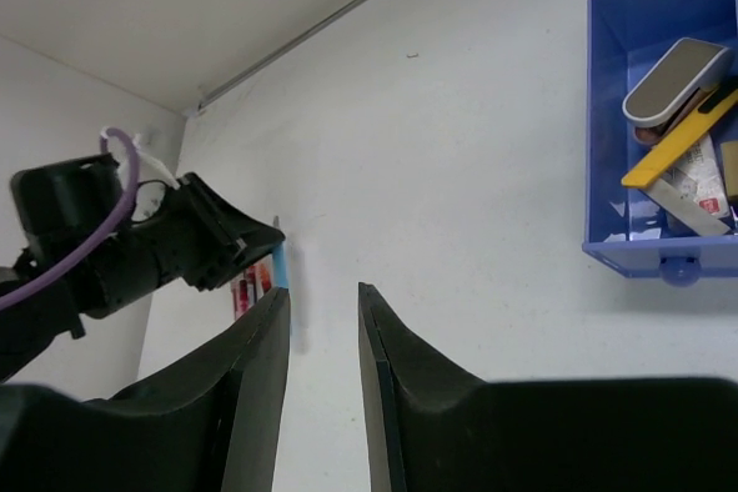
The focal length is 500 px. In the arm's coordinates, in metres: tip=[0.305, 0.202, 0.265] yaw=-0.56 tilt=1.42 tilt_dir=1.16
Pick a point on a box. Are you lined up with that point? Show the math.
Box: pixel (642, 15)
Spot straight below the gripper: (609, 389)
Gap right in the picture ≈ 0.091 m
Gap up in the picture ≈ 0.211 m
Picture right, in the arm's axes = (cos(yaw), sin(yaw)) = (cos(-0.56), sin(-0.56)) = (0.847, -0.531)
Picture up, in the arm's axes = (-sin(yaw), cos(yaw)) = (0.531, 0.847)
Move = gap right · picture right + gap up · picture up = 0.091 · (0.847, -0.531) + 0.211 · (0.531, 0.847) = (0.189, 0.130) m
New position = tip + move = (0.305, 0.202) + (0.189, 0.130) = (0.494, 0.332) m
Distance to move = √(0.189² + 0.130²) = 0.229 m
Lined up (within 0.02 m)? 0.229 ≥ 0.02, so no
